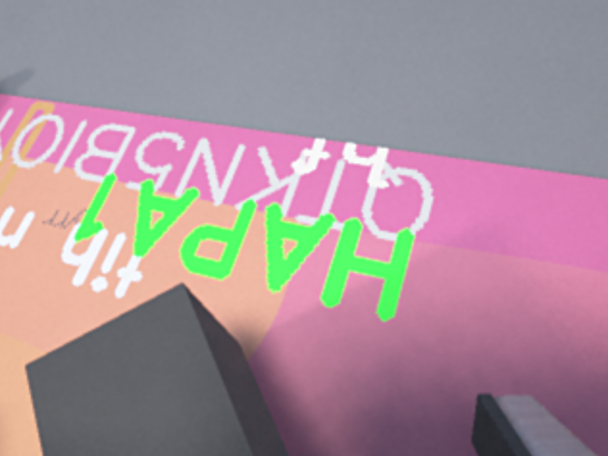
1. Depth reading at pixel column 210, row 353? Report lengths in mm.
68
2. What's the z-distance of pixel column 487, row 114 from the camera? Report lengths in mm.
112
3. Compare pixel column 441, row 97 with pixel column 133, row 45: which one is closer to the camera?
pixel column 441, row 97
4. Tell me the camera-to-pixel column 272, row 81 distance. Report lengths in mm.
126
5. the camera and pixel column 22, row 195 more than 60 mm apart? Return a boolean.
true
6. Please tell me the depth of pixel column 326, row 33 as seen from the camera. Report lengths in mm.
130
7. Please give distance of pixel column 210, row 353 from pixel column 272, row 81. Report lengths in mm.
75
